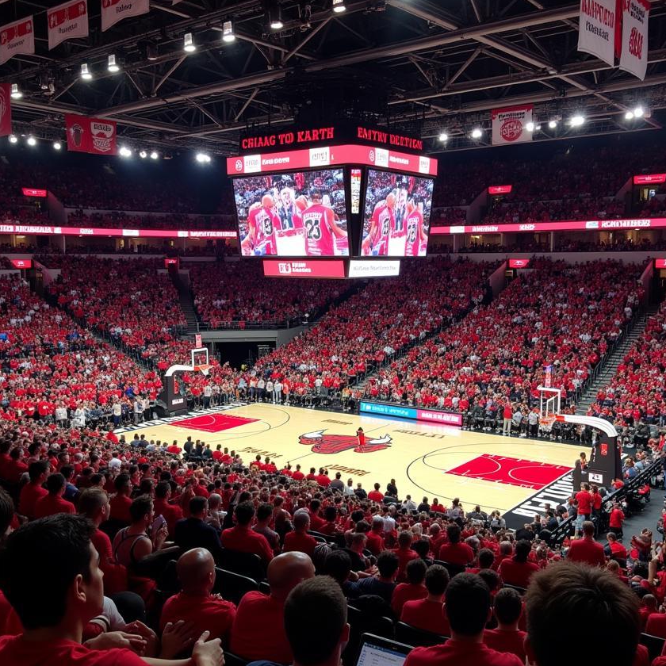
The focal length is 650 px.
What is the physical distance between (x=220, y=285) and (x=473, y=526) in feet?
108

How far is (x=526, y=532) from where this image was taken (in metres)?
12.4

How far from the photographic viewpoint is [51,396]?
26.4 metres

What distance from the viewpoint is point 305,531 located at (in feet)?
24.9

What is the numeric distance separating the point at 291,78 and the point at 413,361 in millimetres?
15129

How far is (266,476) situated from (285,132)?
10822 millimetres

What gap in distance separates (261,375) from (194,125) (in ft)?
42.5

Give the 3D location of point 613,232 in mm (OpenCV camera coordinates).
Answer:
(15992, -5717, 37176)

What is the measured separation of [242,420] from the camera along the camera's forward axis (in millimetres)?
28428

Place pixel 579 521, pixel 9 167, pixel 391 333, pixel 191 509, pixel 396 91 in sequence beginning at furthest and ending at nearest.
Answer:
pixel 9 167, pixel 391 333, pixel 396 91, pixel 579 521, pixel 191 509

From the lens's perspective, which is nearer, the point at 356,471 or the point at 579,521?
the point at 579,521

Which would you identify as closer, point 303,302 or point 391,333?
point 391,333

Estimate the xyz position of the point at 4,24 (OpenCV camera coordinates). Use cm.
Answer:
(-984, -924, 1974)

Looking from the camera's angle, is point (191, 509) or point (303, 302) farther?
point (303, 302)

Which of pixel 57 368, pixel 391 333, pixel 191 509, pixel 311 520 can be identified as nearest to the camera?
pixel 191 509

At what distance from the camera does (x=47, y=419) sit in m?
25.4

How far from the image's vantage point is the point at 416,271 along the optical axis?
40.3 m

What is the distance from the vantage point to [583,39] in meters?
10.7

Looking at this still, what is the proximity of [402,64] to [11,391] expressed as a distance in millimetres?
19423

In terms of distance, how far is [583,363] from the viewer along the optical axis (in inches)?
1047

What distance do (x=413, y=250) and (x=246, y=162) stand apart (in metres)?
6.11

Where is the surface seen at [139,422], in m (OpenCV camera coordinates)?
(-8.31, 3.86, 28.10)

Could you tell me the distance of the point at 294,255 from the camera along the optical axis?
2061cm
